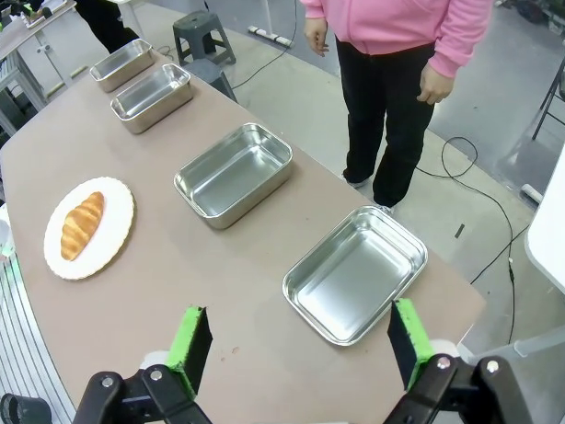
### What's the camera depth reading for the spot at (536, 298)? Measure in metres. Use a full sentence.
In camera coordinates, the spot at (536, 298) has a depth of 1.20m.

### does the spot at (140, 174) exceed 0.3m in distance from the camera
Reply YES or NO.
YES

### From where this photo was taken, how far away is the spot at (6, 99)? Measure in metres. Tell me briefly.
The spot at (6, 99) appears at a camera distance of 1.52m.

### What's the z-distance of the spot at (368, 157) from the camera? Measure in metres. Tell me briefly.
The spot at (368, 157) sits 1.45m from the camera.

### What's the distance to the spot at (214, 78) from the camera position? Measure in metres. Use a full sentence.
The distance from the camera to the spot at (214, 78) comes out to 1.51m.

